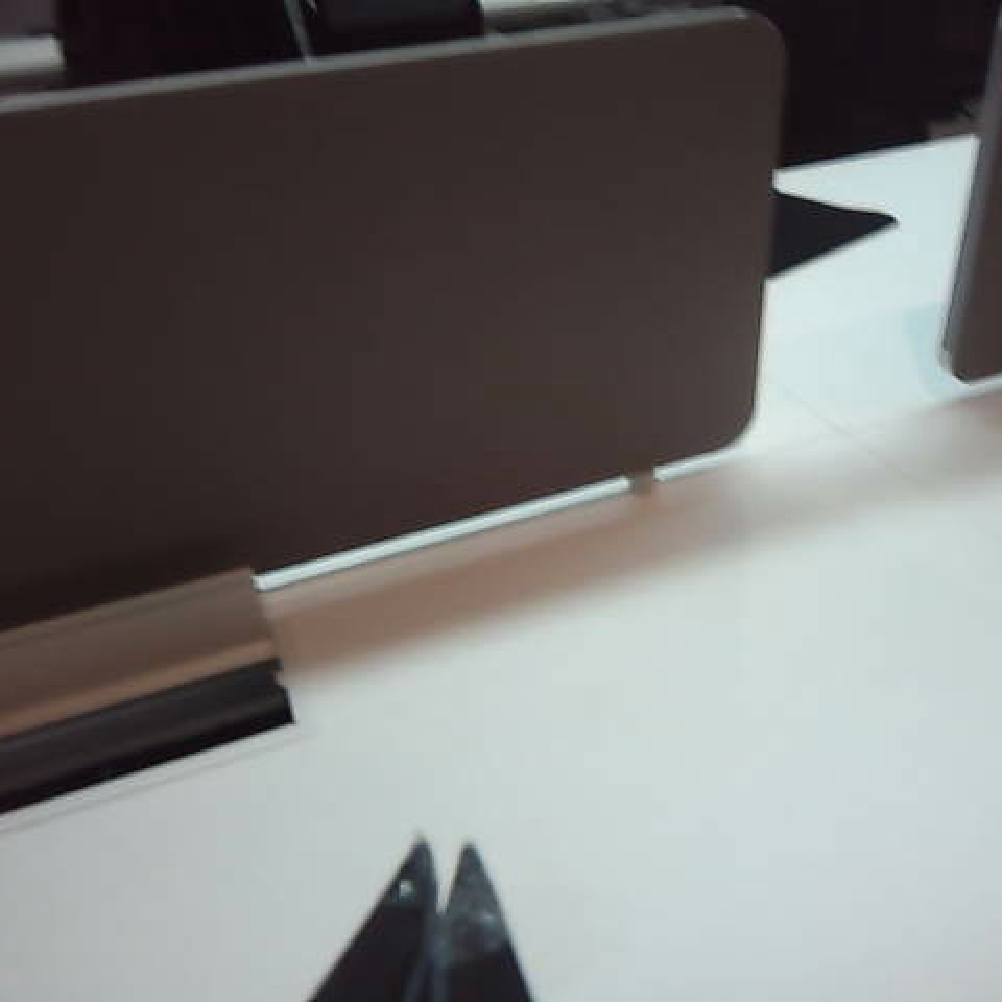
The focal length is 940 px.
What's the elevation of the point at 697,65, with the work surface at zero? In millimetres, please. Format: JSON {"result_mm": 331}
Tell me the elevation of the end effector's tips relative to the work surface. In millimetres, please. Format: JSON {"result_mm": 353}
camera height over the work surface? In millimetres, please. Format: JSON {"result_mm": 436}
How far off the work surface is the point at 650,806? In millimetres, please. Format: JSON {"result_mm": 0}
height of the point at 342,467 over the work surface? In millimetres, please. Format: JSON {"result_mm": 103}
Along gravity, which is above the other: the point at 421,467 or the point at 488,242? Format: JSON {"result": "point at 488,242"}
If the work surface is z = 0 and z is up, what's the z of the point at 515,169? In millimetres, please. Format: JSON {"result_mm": 285}
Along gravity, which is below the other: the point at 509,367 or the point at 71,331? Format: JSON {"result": "point at 509,367"}
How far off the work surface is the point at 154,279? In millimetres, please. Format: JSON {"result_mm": 258}
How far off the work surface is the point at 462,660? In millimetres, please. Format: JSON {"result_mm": 0}
